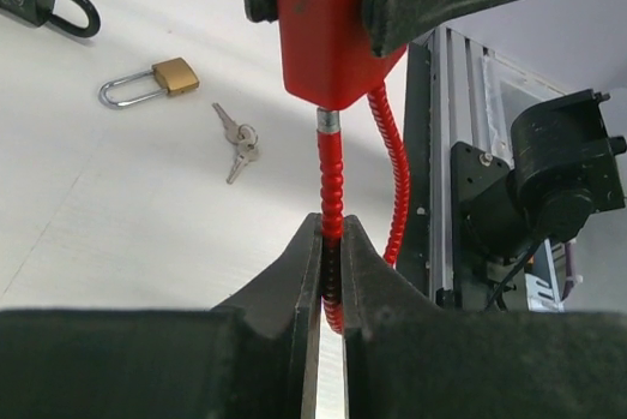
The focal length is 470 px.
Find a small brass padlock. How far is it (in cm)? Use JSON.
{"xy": [175, 77], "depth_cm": 37.3}
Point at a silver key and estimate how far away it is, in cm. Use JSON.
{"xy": [247, 155], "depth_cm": 37.0}
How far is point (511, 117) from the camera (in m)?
0.572
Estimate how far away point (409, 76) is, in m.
0.564
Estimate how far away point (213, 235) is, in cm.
32.3
